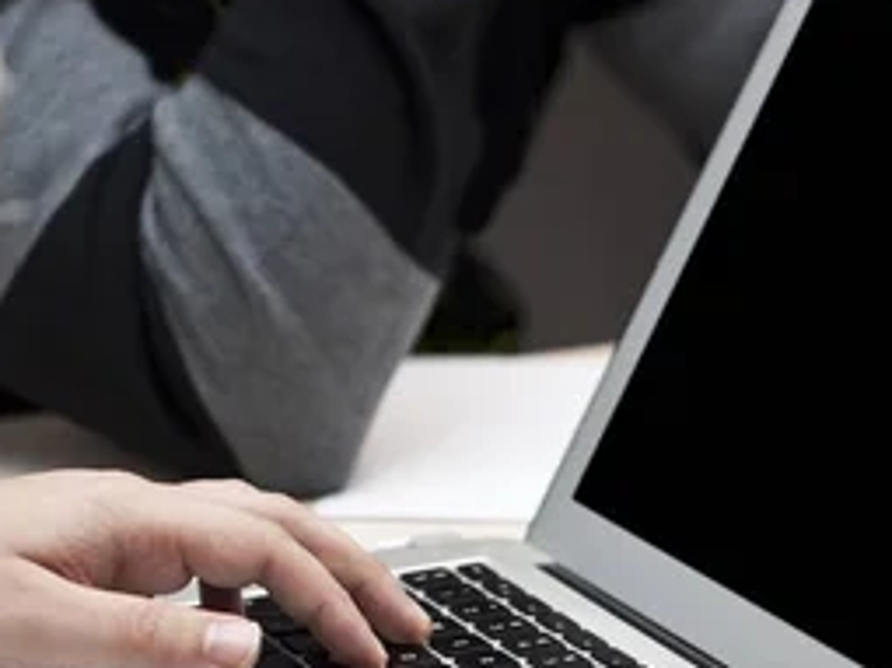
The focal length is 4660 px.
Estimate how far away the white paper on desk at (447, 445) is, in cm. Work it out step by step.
Edges: (320, 508), (610, 348)
True size ≈ 11.9 cm
Apparent size = sqrt((610 - 320)^2 + (508 - 348)^2) = 331 px
Depth = focal length * true size / apparent size = 4660 * 11.9 / 331 = 167.5 cm
